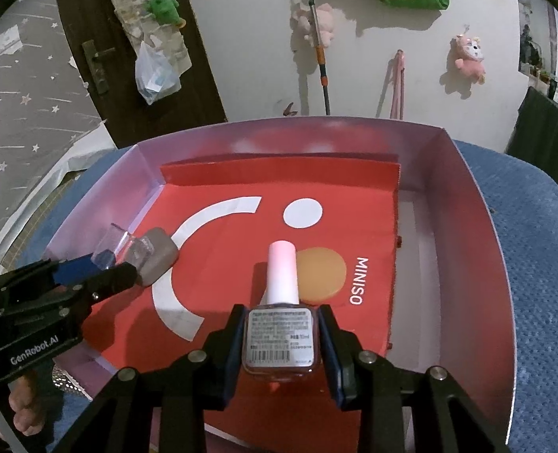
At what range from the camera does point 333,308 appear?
13.9 centimetres

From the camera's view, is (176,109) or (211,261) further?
(176,109)

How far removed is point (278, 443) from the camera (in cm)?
8.8

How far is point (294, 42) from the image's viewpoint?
993 millimetres

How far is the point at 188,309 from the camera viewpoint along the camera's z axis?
0.159 m

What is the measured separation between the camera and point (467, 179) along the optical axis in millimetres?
106

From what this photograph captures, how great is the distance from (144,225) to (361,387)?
253 mm

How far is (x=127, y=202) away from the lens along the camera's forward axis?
23.9 cm

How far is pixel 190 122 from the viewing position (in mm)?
1177

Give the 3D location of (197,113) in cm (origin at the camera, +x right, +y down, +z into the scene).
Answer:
(-45.9, -64.8, 121.4)

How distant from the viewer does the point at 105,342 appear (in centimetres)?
14.5

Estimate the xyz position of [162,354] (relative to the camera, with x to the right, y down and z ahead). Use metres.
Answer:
(-0.081, 0.086, 0.136)

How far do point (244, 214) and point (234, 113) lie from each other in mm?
1473

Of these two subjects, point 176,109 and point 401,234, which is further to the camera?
point 176,109

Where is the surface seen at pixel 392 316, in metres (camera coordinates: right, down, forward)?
(0.069, 0.053, 0.127)

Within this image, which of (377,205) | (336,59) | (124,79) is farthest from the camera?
(336,59)

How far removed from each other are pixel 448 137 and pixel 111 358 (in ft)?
0.987

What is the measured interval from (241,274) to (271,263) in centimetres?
4.7

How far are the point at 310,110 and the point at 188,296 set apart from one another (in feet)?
4.481

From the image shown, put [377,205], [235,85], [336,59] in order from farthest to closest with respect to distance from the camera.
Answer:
[235,85] > [336,59] > [377,205]

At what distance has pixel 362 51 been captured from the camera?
920 millimetres

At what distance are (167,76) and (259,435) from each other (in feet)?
3.786

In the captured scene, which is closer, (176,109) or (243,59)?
(176,109)
